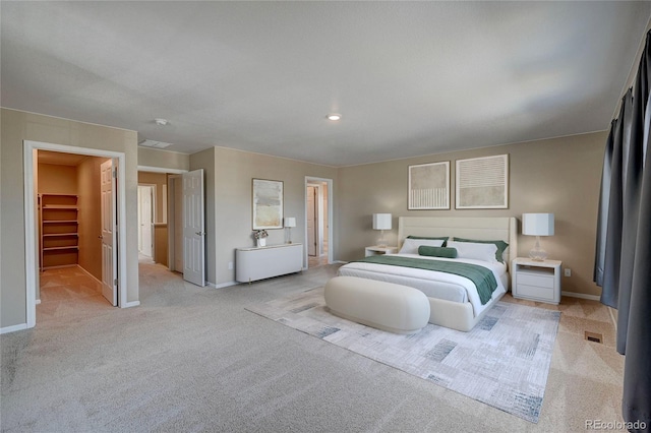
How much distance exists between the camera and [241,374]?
2.38 m

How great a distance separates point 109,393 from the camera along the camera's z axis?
7.01 feet

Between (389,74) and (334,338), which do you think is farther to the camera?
(334,338)

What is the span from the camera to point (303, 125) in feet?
12.6

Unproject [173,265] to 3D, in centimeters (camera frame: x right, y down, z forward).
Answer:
(-343, 111, 658)

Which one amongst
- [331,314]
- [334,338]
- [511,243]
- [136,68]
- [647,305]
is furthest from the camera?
[511,243]

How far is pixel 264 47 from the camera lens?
204 cm

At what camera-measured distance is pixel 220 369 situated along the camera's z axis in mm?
2463

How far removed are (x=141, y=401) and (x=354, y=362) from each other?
163 centimetres

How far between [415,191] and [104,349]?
17.8 ft

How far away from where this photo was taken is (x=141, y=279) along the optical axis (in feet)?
19.0

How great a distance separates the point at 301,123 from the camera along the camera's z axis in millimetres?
3748

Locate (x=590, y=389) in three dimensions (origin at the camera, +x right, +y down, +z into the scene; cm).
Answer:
(195, 127, 214)

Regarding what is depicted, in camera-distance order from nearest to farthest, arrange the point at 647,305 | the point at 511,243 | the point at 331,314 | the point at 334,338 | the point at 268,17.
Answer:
the point at 647,305 → the point at 268,17 → the point at 334,338 → the point at 331,314 → the point at 511,243

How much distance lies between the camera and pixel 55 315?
3707 mm

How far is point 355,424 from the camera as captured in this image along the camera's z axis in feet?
5.99

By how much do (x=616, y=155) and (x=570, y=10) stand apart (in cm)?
167

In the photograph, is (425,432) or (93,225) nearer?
(425,432)

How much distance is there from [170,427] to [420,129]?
407 centimetres

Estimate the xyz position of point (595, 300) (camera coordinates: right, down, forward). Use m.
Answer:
(3.90, 1.21, 4.20)

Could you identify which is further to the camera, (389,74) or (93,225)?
(93,225)

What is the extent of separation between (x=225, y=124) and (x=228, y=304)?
8.18ft

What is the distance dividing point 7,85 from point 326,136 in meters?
3.38
